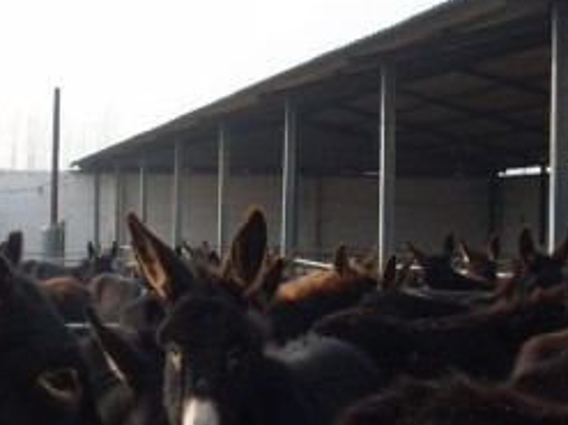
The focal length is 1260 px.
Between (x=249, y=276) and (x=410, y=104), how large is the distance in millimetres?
22830

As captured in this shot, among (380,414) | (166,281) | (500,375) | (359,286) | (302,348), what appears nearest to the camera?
(380,414)

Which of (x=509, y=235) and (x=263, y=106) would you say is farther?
(x=509, y=235)

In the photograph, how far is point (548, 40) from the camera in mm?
18525

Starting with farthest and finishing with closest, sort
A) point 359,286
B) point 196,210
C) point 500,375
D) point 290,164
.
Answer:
point 196,210, point 290,164, point 359,286, point 500,375

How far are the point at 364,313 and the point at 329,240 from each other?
113 feet

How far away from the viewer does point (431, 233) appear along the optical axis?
42.7 metres

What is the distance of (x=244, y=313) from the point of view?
223 inches

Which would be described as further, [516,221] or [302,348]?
[516,221]

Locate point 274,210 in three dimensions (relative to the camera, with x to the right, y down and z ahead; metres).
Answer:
(-0.32, -0.07, 42.19)

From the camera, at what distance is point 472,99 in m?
27.2

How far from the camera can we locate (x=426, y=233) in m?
42.7

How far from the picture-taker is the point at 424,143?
36.0 m

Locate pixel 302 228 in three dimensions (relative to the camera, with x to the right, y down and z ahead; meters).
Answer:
(0.59, 0.55, 42.72)

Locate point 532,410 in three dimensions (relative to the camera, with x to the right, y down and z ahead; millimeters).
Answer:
(838, 676, 4403)

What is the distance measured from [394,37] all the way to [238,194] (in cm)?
2422

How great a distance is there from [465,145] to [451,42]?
17.7 meters

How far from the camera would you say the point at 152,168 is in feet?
136

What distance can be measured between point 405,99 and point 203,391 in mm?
23146

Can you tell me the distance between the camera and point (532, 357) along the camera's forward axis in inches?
303

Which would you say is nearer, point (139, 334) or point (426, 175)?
point (139, 334)

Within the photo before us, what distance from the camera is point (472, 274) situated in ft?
53.0

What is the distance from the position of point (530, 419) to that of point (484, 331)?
4.38 m
